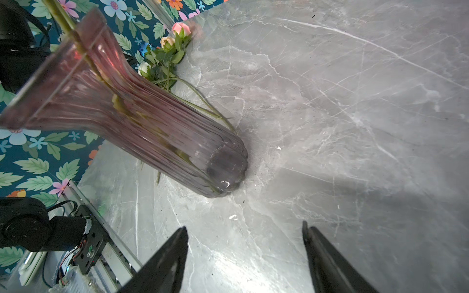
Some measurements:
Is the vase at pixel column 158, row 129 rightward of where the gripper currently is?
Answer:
Nope
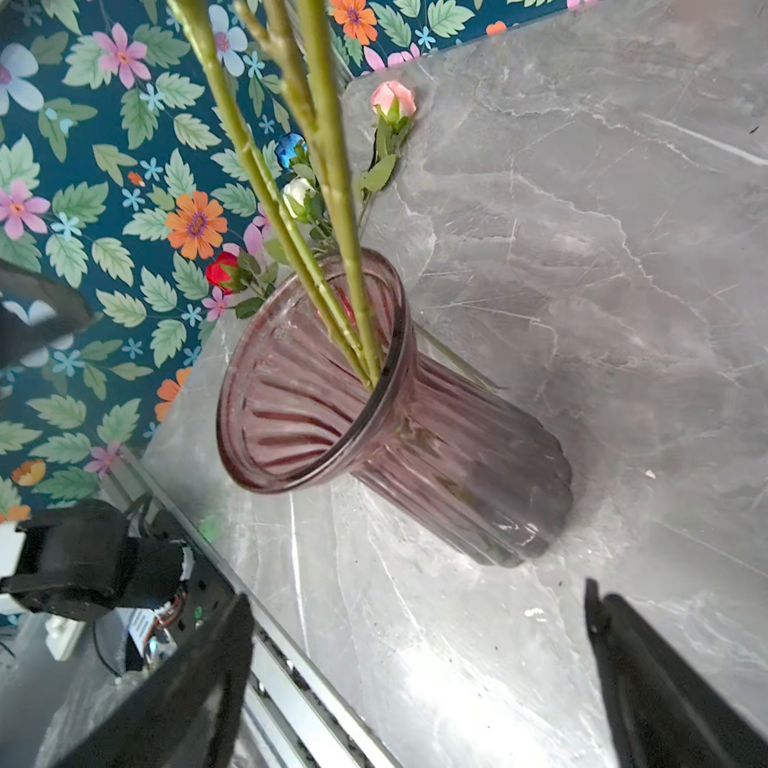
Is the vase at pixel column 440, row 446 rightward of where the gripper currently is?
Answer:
Yep
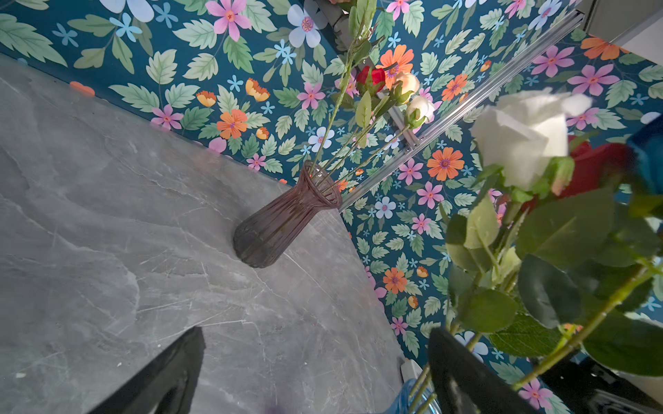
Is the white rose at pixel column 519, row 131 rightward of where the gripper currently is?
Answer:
Yep
